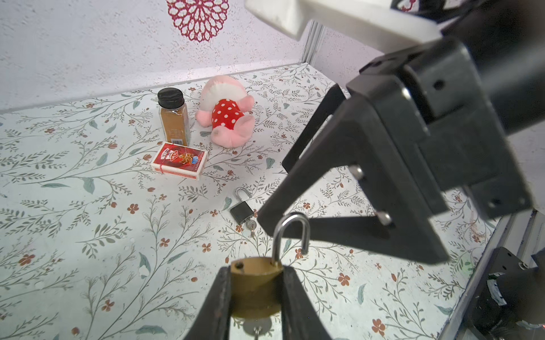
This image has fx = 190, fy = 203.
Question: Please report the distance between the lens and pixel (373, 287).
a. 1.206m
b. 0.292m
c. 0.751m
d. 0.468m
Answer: b

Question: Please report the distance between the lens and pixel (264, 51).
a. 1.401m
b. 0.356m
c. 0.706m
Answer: c

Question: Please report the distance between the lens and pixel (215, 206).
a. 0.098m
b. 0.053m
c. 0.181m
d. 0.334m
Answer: d

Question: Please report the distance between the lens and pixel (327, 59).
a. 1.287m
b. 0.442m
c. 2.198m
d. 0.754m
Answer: d

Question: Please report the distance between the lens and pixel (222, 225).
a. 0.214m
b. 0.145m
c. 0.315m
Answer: c

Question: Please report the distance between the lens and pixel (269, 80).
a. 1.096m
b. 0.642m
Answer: b

